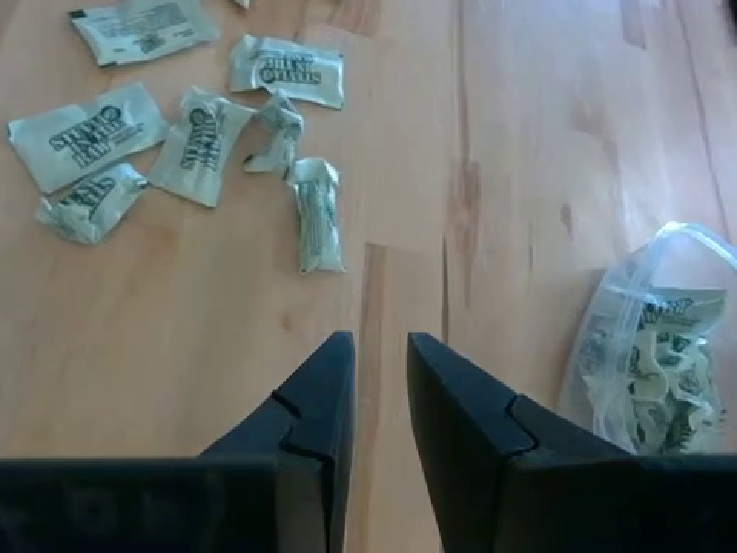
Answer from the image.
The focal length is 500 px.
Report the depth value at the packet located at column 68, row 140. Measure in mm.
approximately 213 mm
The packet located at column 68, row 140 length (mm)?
approximately 60 mm
